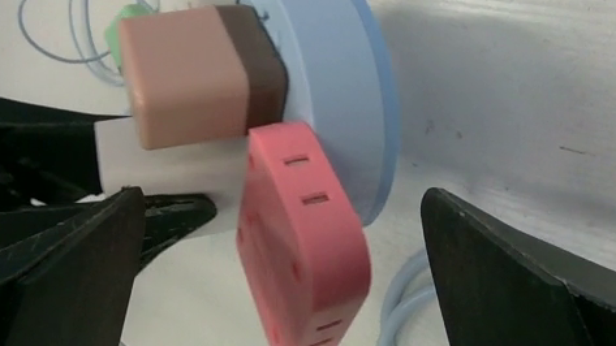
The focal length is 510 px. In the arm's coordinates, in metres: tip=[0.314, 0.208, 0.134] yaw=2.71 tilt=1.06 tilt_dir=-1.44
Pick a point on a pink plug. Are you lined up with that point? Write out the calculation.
Pink plug: pixel (301, 243)
Spot straight below the gripper: (283, 199)
Offset right in the picture: about 0.023 m
Offset up in the picture: about -0.005 m
Picture right, in the arm's axes = (cos(yaw), sin(yaw)) = (cos(2.71), sin(2.71)) = (-0.908, 0.418)
Picture up, in the arm's axes = (-sin(yaw), cos(yaw)) = (-0.418, -0.908)
Move = offset right * picture right + offset up * picture up = 0.023 * (-0.908, 0.418) + (-0.005) * (-0.418, -0.908) = (-0.019, 0.014) m
Goal = tip + move = (0.314, 0.208) + (-0.019, 0.014) = (0.295, 0.222) m
Distance to move = sqrt((-0.019)^2 + 0.014^2) = 0.024 m
Lined up (within 0.02 m)? 0.024 >= 0.02, so no
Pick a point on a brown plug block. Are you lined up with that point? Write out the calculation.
Brown plug block: pixel (203, 72)
Spot straight below the gripper: (283, 199)
Offset right in the picture: about -0.016 m
Offset up in the picture: about 0.037 m
Picture right, in the arm's axes = (cos(yaw), sin(yaw)) = (cos(2.71), sin(2.71)) = (-0.908, 0.418)
Picture up, in the arm's axes = (-sin(yaw), cos(yaw)) = (-0.418, -0.908)
Move = offset right * picture right + offset up * picture up = -0.016 * (-0.908, 0.418) + 0.037 * (-0.418, -0.908) = (-0.001, -0.040) m
Goal = tip + move = (0.314, 0.208) + (-0.001, -0.040) = (0.313, 0.168) m
Distance to move = sqrt((-0.001)^2 + (-0.040)^2) = 0.040 m
Lined up (within 0.02 m)? 0.040 >= 0.02, so no
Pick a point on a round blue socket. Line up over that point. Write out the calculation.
Round blue socket: pixel (317, 16)
Spot straight below the gripper: (283, 199)
Offset right in the picture: about 0.004 m
Offset up in the picture: about 0.054 m
Picture right, in the arm's axes = (cos(yaw), sin(yaw)) = (cos(2.71), sin(2.71)) = (-0.908, 0.418)
Picture up, in the arm's axes = (-sin(yaw), cos(yaw)) = (-0.418, -0.908)
Move = offset right * picture right + offset up * picture up = 0.004 * (-0.908, 0.418) + 0.054 * (-0.418, -0.908) = (-0.026, -0.047) m
Goal = tip + move = (0.314, 0.208) + (-0.026, -0.047) = (0.288, 0.161) m
Distance to move = sqrt((-0.026)^2 + (-0.047)^2) = 0.054 m
Already lined up (within 0.02 m)? 0.054 >= 0.02, so no
